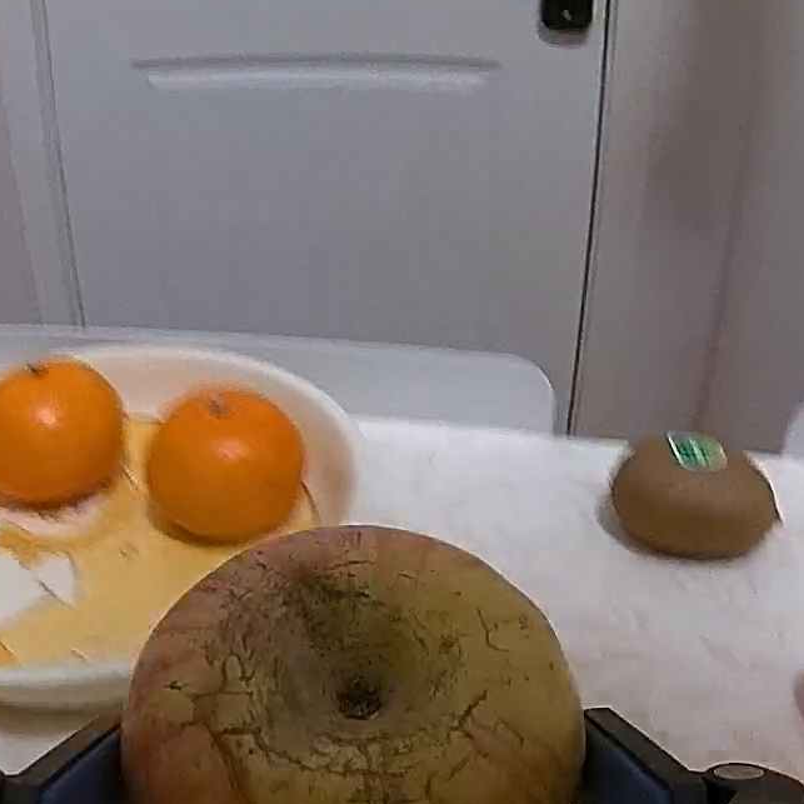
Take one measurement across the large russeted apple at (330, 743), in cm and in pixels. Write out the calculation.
True size ≈ 6.4 cm
Edge pixels: (121, 743), (582, 743)
Apparent size = 582 − 121 = 461 px
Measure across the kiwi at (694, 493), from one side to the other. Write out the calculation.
True size ≈ 4.4 cm
Edge pixels: (694, 434), (694, 557)
Apparent size = 557 − 434 = 123 px
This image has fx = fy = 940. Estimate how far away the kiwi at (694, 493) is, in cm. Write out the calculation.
Distance from the camera = focal length × true size ÷ apparent size = 940 × 4.4 ÷ 123 = 33.6 cm
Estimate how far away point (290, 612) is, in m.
0.128
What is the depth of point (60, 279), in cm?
131.5
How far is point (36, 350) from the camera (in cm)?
40.2
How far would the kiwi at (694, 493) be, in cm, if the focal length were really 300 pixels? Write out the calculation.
Distance from the camera = focal length × true size ÷ apparent size = 300 × 4.4 ÷ 123 = 10.7 cm
